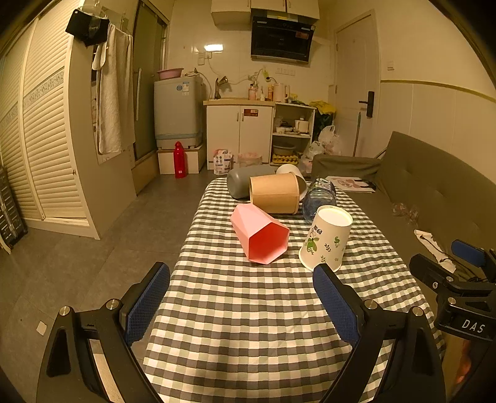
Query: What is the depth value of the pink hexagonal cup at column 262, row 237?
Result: 248 mm.
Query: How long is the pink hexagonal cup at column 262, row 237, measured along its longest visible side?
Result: 99 mm.
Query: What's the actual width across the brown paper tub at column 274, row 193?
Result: 92 mm.
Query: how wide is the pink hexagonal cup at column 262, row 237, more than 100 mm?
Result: No.
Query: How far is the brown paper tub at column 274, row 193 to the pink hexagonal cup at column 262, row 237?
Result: 122 mm.
